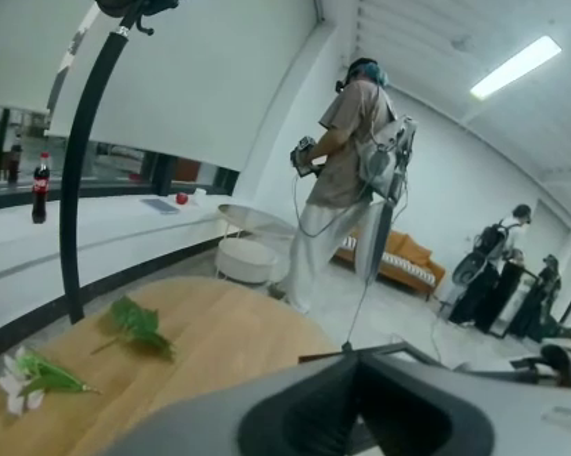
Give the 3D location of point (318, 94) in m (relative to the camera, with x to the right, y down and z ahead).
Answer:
(0.355, -1.823, 2.641)

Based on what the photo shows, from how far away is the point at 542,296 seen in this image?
1.581 m

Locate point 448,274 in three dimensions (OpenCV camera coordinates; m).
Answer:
(2.680, 0.743, 2.721)

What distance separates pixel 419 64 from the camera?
2.119 meters

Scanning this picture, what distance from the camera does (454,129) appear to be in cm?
250.4

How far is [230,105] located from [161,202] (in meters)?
0.926

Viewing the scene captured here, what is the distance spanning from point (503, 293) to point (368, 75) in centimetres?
317.4

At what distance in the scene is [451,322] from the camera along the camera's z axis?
189.4cm

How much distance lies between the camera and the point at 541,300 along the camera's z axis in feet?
5.242

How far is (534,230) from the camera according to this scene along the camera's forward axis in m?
2.214

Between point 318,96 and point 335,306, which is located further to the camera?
point 318,96

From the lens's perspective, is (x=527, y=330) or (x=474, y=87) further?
(x=527, y=330)

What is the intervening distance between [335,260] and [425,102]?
2827 millimetres

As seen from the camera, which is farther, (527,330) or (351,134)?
(527,330)

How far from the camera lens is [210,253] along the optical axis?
1.845 m

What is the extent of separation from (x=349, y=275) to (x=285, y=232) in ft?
4.264

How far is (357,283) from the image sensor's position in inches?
89.30

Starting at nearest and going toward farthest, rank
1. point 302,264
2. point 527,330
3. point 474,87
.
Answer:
point 302,264
point 474,87
point 527,330

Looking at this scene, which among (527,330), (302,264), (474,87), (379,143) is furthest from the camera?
(527,330)

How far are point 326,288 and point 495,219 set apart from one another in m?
3.254

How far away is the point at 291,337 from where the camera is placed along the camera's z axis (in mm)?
485

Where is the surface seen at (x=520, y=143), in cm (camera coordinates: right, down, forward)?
(355.0, -157.0, 190.4)

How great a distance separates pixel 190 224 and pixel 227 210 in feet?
0.934
